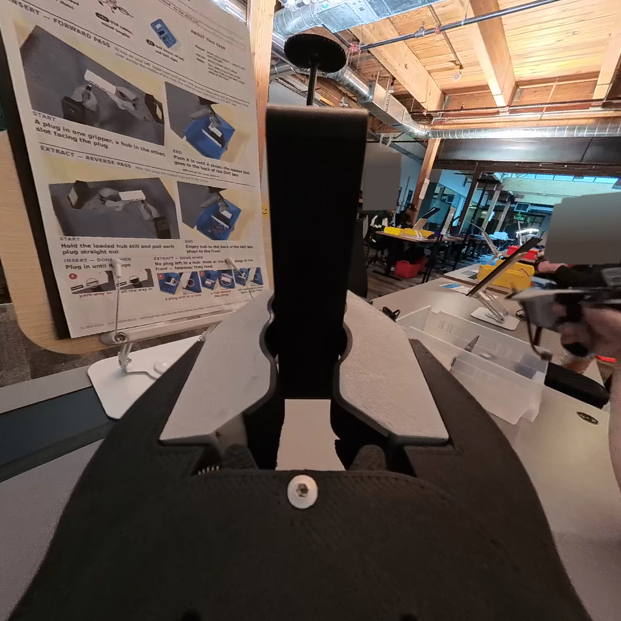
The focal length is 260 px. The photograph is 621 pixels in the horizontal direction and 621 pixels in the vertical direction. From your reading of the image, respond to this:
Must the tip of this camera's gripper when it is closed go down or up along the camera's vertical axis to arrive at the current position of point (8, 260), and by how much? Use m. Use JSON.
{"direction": "up", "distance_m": 0.039}

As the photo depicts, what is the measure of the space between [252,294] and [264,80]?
3.112m

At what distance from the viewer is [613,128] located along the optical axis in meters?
3.834

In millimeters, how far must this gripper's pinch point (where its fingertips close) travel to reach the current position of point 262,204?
382

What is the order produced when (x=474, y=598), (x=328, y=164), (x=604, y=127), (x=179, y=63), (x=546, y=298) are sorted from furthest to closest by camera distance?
(x=604, y=127) > (x=546, y=298) > (x=179, y=63) > (x=328, y=164) > (x=474, y=598)

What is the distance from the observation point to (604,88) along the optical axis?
356.7cm

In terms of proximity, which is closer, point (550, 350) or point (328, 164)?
point (328, 164)

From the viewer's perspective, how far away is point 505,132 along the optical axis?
4644mm

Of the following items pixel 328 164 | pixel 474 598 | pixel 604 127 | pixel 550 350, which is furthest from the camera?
pixel 604 127

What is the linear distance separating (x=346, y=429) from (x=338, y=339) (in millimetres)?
34

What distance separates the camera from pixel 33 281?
266mm

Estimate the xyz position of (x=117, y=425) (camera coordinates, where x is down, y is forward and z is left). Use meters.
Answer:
(0.029, 0.066, 0.049)

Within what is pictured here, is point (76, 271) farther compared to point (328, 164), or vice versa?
point (76, 271)

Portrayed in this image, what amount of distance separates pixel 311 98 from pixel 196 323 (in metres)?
2.026

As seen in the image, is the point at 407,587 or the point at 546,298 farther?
the point at 546,298

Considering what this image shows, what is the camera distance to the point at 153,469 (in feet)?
0.187

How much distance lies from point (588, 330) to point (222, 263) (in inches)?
23.50

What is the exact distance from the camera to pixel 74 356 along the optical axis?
4.994ft

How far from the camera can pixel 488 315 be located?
3.922 feet

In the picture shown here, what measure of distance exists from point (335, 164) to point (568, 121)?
649.8 centimetres

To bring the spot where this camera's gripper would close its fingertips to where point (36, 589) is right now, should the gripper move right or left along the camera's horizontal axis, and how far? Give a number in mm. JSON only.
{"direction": "left", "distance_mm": 44}

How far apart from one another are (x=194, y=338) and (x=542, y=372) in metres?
0.757

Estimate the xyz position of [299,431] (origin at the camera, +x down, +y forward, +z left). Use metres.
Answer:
(0.185, 0.397, 0.017)

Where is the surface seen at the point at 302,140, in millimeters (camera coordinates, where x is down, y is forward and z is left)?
(-40, 62, 2)

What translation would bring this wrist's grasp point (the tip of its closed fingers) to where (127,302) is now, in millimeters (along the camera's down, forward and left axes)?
(0, 176, 224)

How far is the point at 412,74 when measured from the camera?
4.335 m

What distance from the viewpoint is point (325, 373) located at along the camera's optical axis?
4.14 inches
